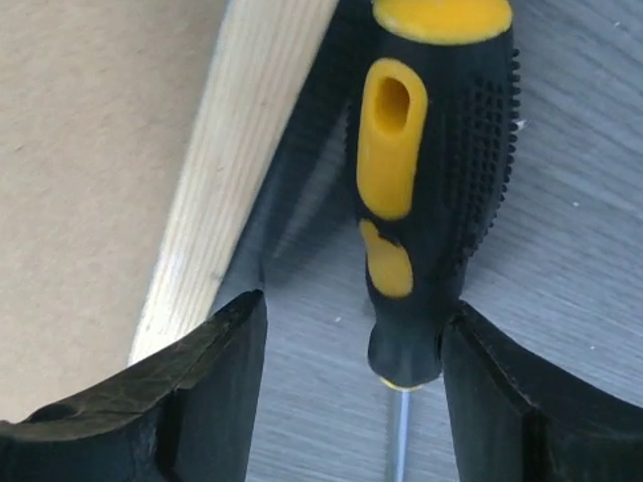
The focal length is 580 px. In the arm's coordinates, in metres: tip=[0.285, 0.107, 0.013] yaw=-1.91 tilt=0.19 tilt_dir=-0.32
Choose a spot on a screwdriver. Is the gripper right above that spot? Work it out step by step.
Screwdriver: at (433, 120)
Going straight down, the gripper lands at: (351, 295)
Gap right in the picture ≈ 0.015 m
Gap up in the picture ≈ 0.064 m
Picture right, in the arm's axes = (cos(yaw), sin(yaw)) = (cos(-1.91), sin(-1.91)) = (-0.333, -0.943)
Picture up, in the arm's axes = (-sin(yaw), cos(yaw)) = (0.943, -0.333)
Move = gap right × picture right + gap up × picture up = 0.015 × (-0.333, -0.943) + 0.064 × (0.943, -0.333) = (0.055, -0.035) m
New position = tip + move = (0.285, 0.107) + (0.055, -0.035) = (0.340, 0.072) m
Length of the move = √(0.055² + (-0.035)²) = 0.065 m
Lined up (within 0.02 m)? 0.065 ≥ 0.02, so no
